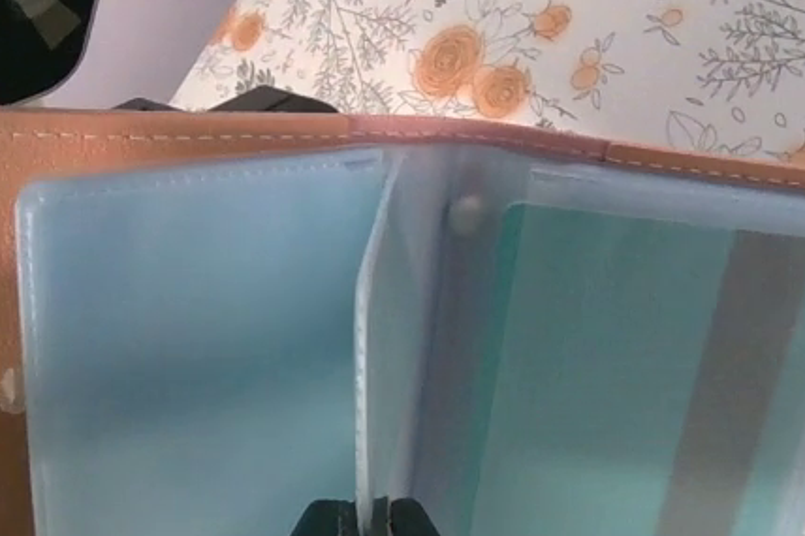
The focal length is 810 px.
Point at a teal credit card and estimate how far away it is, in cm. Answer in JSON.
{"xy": [668, 322], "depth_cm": 11.1}
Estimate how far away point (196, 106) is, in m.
0.54
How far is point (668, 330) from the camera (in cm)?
11.1
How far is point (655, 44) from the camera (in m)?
0.34
